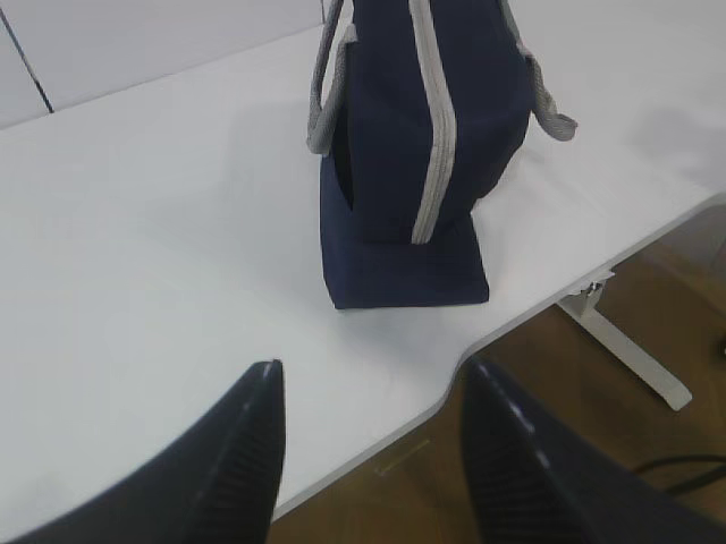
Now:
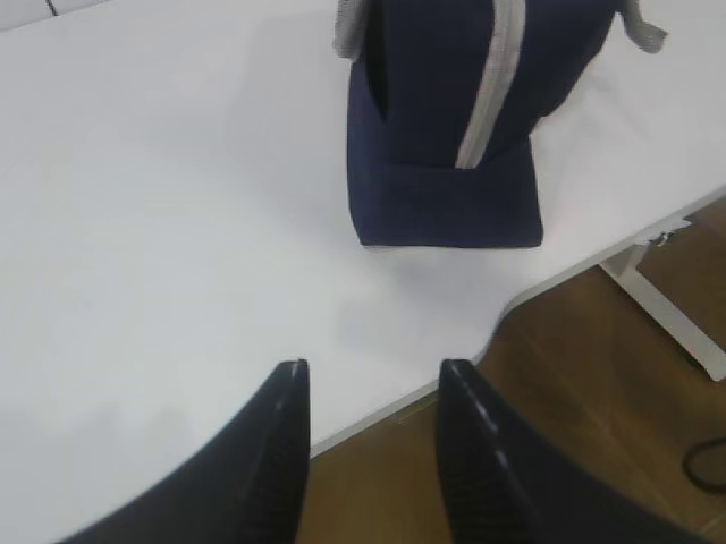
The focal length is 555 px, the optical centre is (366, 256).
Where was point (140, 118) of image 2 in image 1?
[134, 204]
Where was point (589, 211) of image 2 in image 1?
[528, 269]
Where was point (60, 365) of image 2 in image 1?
[78, 431]
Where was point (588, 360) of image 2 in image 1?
[555, 396]
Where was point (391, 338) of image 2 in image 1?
[365, 389]
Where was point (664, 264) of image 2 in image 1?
[620, 301]
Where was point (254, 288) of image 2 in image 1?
[244, 352]
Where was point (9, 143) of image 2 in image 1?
[17, 232]
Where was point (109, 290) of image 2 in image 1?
[116, 362]
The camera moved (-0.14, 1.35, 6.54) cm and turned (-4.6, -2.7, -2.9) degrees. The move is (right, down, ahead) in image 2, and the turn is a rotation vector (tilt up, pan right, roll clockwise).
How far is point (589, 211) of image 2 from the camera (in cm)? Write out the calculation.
Match in image 1: (528, 269)
Lens distortion: small
Corrected for the turn = (528, 269) rotated by (4.6, 2.7, 2.9) degrees = (557, 233)
Disparity in x = 557 − 589 = -32 px
Pixels from centre = 557 − 366 = 191 px
Depth = (focal length × move right − pixels from centre × move ahead) ÷ disparity = (555 × (-0.14) − 191 × 6.54) ÷ (-32) = (-77.7 − 1249.14) ÷ (-32) = -1326.84 ÷ (-32) = 41.5 cm
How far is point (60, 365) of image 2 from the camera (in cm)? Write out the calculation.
Match in image 1: (78, 431)
Lens distortion: small
Corrected for the turn = (78, 431) rotated by (4.6, 2.7, 2.9) degrees = (109, 366)
Disparity in x = 109 − 60 = 49 px
Pixels from centre = 109 − 366 = -257 px
Depth = (focal length × move right − pixels from centre × move ahead) ÷ disparity = (555 × (-0.14) − (-257) × 6.54) ÷ 49 = (-77.7 − (-1680.78)) ÷ 49 = 1603.08 ÷ 49 = 32.7 cm
